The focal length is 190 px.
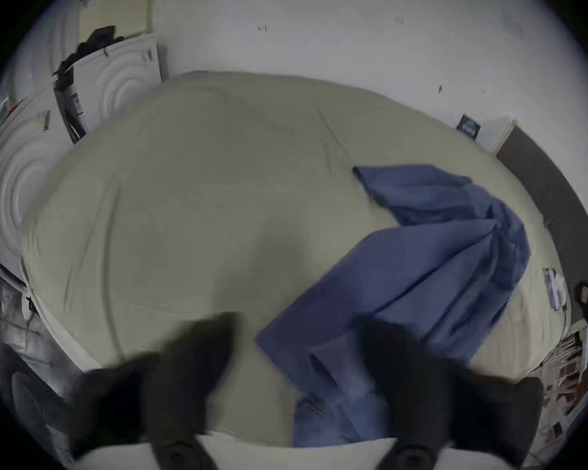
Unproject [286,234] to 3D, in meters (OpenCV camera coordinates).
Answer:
(-0.007, -0.001, 0.167)

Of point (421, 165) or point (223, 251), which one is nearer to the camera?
point (223, 251)

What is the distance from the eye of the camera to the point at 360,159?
0.245 meters

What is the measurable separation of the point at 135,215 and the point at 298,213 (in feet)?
0.587

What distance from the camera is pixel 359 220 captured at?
184 millimetres

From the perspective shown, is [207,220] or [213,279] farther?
[207,220]

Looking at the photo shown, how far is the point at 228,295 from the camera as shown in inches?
5.26

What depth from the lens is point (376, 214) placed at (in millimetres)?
192

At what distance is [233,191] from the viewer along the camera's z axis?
188 mm

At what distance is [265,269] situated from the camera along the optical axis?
5.82 inches

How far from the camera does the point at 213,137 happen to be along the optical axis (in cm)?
24.2

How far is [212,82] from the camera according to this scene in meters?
0.437

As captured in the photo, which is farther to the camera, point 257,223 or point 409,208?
point 409,208

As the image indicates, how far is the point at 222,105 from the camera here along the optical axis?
1.036ft

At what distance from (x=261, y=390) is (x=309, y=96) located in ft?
1.746

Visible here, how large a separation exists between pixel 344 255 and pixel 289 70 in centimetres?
103.3

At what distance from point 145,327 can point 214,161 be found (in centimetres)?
19.5

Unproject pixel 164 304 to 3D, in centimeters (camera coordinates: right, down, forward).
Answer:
(-10.3, 5.5, 12.2)

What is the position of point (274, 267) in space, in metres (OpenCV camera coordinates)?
(-0.015, 0.026, 0.150)

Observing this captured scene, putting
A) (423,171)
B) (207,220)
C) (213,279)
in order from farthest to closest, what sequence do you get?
(423,171), (207,220), (213,279)

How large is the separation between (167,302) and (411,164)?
36.9 cm

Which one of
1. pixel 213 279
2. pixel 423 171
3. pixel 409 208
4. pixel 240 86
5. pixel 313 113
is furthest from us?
pixel 240 86

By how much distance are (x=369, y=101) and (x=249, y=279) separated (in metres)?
0.605
